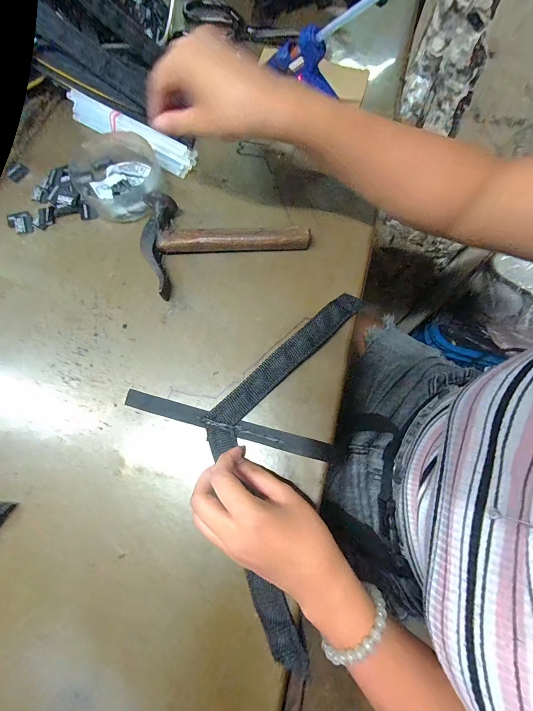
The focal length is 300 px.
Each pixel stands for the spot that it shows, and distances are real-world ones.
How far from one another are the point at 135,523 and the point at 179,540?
4.3cm

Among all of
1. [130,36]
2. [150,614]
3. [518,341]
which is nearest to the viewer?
[150,614]

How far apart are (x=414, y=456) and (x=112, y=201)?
0.453m

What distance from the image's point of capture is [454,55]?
0.339 metres

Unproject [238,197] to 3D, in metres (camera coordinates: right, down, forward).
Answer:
(-0.035, -0.197, 0.380)

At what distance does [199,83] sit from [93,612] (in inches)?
16.81

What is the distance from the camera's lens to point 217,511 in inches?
9.12

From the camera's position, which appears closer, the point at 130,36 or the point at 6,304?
the point at 6,304

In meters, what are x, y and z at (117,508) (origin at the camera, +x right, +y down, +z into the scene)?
(-0.135, 0.138, 0.275)

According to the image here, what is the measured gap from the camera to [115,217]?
36.6 centimetres

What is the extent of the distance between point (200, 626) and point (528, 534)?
247 millimetres

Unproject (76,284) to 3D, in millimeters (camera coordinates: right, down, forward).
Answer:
(-216, -81, 346)

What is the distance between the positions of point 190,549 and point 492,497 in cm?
23.6

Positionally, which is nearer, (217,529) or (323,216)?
(217,529)

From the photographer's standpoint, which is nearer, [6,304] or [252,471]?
[252,471]

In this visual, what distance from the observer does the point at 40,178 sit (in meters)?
0.393

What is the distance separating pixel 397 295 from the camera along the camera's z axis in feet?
2.366

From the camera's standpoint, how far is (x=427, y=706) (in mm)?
204

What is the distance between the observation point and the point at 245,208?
0.378 m

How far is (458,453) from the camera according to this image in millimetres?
223

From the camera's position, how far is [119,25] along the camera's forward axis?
383 mm

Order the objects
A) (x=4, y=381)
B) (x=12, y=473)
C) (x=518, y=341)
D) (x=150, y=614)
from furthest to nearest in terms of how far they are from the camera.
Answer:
(x=518, y=341), (x=4, y=381), (x=12, y=473), (x=150, y=614)

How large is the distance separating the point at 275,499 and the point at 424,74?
54.6cm
